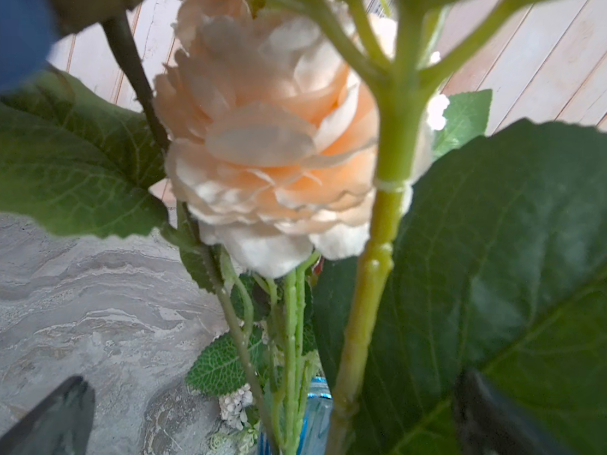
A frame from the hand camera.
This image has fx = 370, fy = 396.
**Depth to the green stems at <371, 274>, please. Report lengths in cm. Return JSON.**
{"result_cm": 8.1}

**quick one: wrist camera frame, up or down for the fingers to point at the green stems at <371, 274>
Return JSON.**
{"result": "up"}

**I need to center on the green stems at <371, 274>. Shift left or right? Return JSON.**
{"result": "right"}

